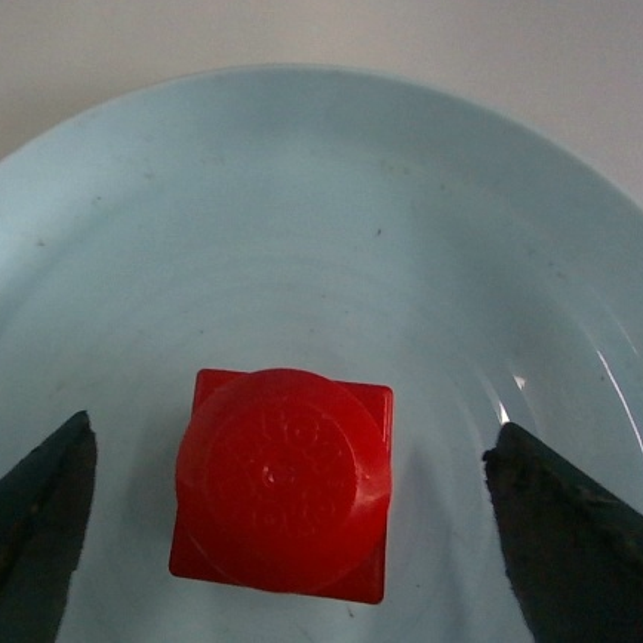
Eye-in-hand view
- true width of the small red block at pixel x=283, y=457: 2.8 centimeters
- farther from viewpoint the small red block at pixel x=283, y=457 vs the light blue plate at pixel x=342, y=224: the light blue plate
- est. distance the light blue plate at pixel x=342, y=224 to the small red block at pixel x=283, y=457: 7.5 centimeters
